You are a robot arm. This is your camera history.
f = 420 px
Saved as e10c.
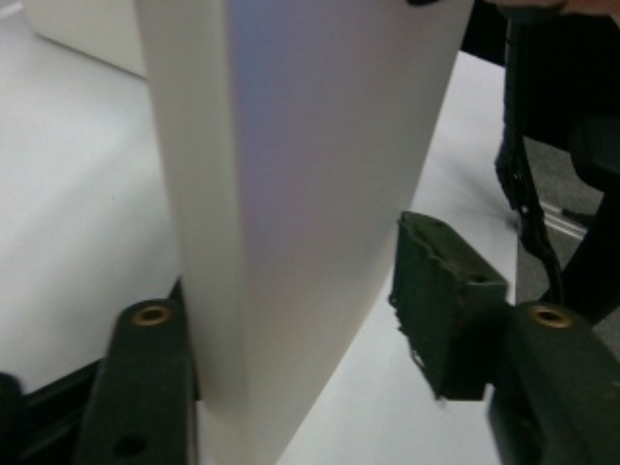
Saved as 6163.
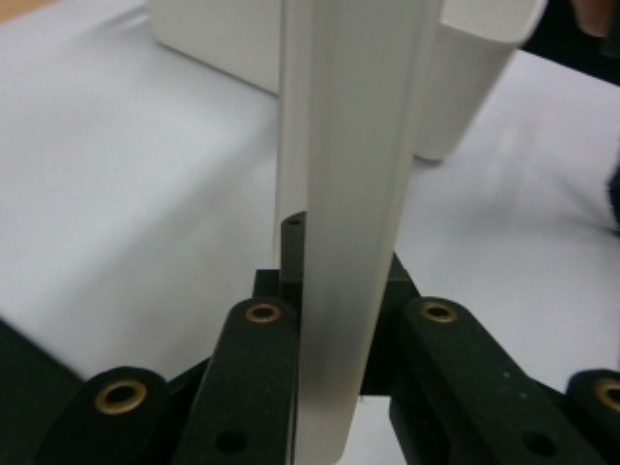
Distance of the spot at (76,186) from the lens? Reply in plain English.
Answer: It's roughly 24.5 cm from the lens.
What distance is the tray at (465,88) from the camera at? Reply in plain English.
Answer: Approximately 25.4 cm.
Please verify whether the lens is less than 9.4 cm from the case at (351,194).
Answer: Yes.
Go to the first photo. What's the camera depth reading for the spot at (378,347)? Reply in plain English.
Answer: Approximately 22.0 cm.
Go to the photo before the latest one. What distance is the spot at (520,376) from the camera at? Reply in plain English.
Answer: Estimated at 6.7 cm.
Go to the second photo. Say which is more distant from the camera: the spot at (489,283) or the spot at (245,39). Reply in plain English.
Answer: The farther one is the spot at (245,39).
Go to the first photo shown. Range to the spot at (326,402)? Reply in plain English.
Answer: Somewhere near 19.8 cm.
